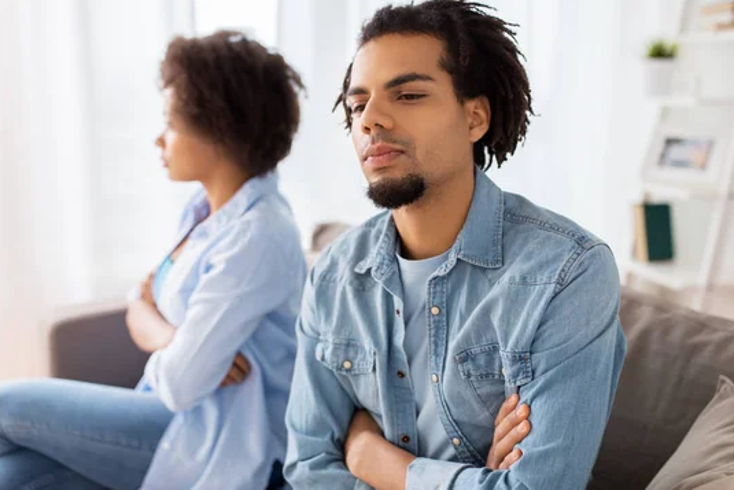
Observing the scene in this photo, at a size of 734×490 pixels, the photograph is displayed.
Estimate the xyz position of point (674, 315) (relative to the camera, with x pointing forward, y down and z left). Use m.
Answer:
(1.44, 0.12, -0.52)

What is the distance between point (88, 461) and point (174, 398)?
23cm

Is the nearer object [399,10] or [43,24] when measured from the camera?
[399,10]

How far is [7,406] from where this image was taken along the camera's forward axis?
1.69 meters

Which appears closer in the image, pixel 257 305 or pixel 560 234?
pixel 560 234

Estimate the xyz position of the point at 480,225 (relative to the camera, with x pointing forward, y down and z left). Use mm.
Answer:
(1253, -28, -168)

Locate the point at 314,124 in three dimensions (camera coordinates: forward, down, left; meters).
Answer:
(3.16, -0.45, 0.19)

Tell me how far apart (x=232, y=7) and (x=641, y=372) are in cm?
207

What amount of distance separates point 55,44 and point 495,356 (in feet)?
6.54

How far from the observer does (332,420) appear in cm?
133

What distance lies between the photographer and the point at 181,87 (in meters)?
1.79

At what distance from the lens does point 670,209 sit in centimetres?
330

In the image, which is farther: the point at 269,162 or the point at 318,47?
the point at 318,47

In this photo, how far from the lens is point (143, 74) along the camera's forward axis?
9.14 feet

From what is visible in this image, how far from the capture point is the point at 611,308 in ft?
3.70

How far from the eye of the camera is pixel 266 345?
171 centimetres

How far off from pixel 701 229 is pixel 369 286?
2.59 metres

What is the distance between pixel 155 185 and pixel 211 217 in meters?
1.15

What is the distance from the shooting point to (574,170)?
3678 millimetres

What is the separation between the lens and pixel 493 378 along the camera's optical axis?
1.18m

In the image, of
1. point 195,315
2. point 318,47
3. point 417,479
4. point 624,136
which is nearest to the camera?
point 417,479

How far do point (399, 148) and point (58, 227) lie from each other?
70.3 inches

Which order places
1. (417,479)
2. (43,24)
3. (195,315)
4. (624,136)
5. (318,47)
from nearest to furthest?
(417,479), (195,315), (43,24), (318,47), (624,136)
